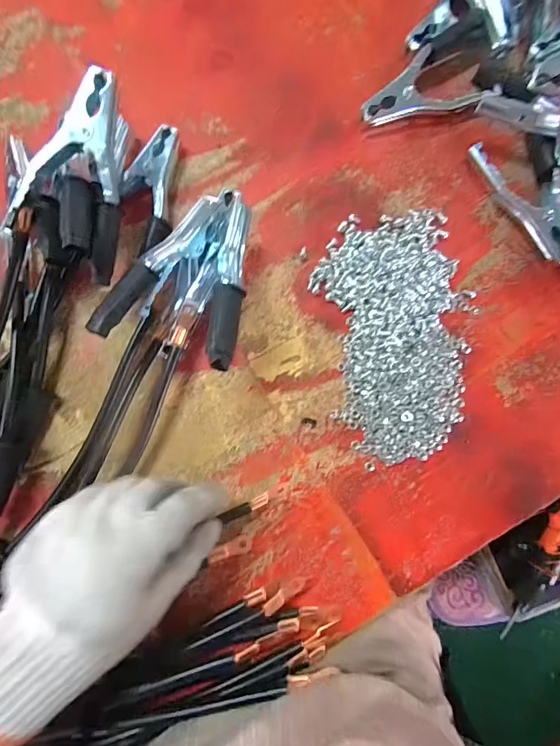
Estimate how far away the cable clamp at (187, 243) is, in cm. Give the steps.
Opposite edges: (86, 329), (241, 194)
Actual size ~ 16.4 cm
Size in pixels = sqrt((241 - 86)**2 + (329 - 194)**2) = 206 px
Focal length ~ 390 px
Distance from the camera = focal length * actual size / size in pixels = 390 * 16.4 / 206 = 31.0 cm
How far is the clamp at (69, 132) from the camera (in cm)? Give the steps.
Opposite edges: (111, 72), (5, 236)
Actual size ~ 14.5 cm
Size in pixels = sqrt((111 - 5)**2 + (236 - 72)**2) = 195 px
Distance from the camera = focal length * actual size / size in pixels = 390 * 14.5 / 195 = 29.0 cm
